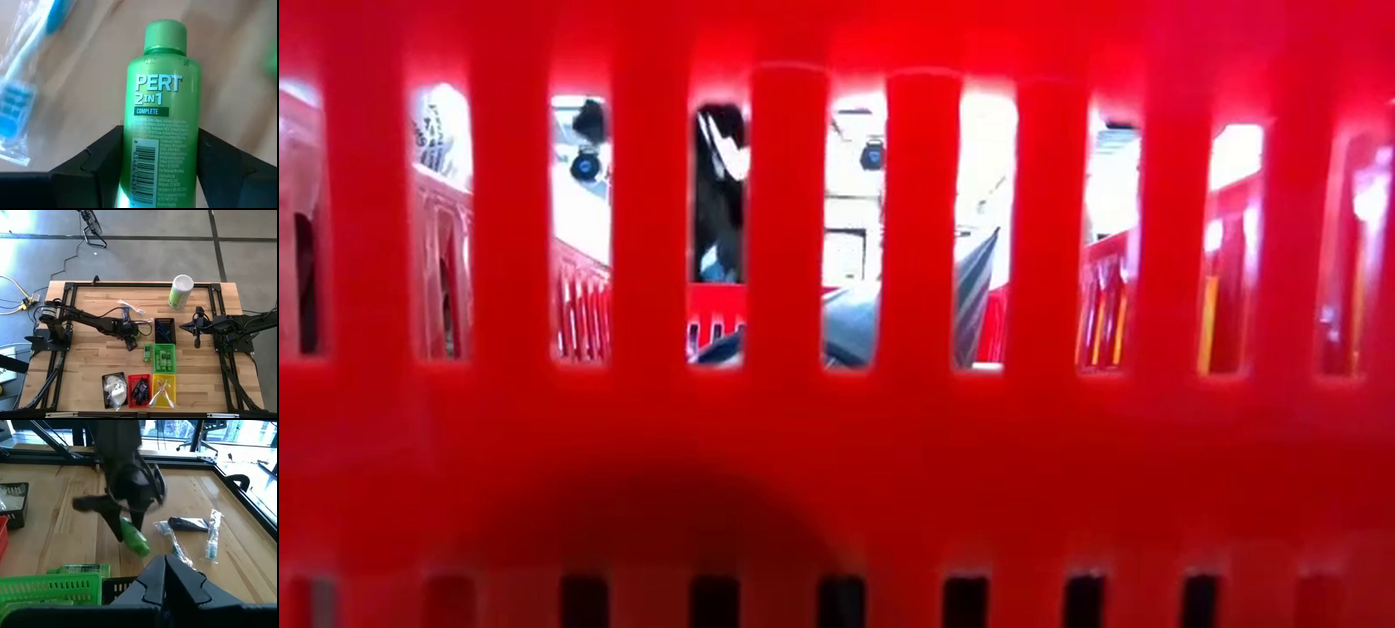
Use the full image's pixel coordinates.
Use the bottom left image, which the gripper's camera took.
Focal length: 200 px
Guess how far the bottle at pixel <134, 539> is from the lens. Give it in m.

about 0.367 metres

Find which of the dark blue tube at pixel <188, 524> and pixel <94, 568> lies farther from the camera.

the dark blue tube at pixel <188, 524>

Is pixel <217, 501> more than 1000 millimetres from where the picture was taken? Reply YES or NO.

NO

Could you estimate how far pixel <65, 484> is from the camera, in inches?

about 22.3 inches

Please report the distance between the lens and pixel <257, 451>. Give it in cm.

about 351.1 centimetres

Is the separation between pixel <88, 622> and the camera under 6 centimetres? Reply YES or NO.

YES

